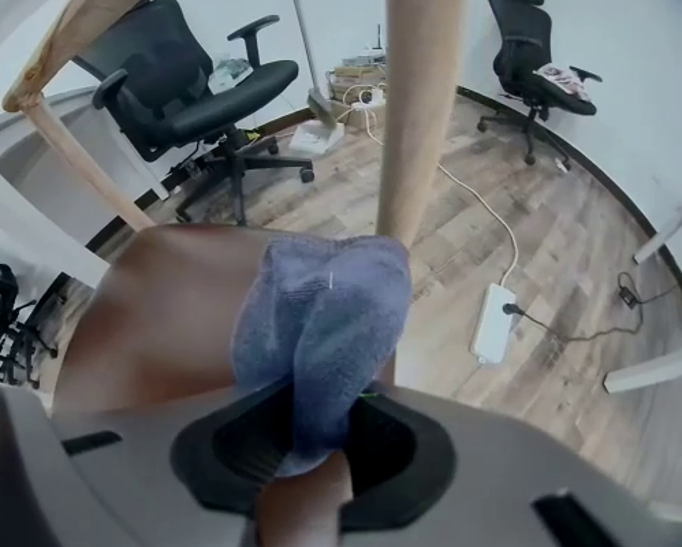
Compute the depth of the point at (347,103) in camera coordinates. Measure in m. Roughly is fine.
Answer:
1.02 m
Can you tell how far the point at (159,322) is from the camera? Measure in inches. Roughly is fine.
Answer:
6 in
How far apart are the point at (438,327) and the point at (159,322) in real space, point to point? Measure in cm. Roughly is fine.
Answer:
59 cm
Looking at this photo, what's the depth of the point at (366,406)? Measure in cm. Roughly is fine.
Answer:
8 cm
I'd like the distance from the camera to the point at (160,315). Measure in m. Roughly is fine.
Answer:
0.15 m
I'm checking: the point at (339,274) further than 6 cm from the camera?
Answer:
Yes
